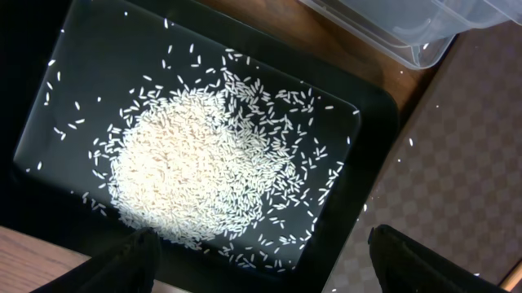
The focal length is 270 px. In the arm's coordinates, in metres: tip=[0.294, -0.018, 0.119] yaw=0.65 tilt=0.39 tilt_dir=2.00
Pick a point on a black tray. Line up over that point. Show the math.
Black tray: pixel (44, 214)
Going straight down, the gripper lands at: (247, 176)
Gap right in the picture ~ -0.154 m
Gap up in the picture ~ -0.027 m
Picture right, in the arm's axes = (cos(yaw), sin(yaw)) = (cos(0.65), sin(0.65)) = (0.796, 0.605)
Picture up, in the arm's axes = (-sin(yaw), cos(yaw)) = (-0.605, 0.796)
Move = gap right * picture right + gap up * picture up = -0.154 * (0.796, 0.605) + (-0.027) * (-0.605, 0.796) = (-0.106, -0.115) m
Target = tip + move = (0.294, -0.018) + (-0.106, -0.115) = (0.188, -0.133) m
Distance to move = sqrt((-0.106)**2 + (-0.115)**2) = 0.156 m
Lined up before moving (within 0.02 m)? 0.156 >= 0.02, so no
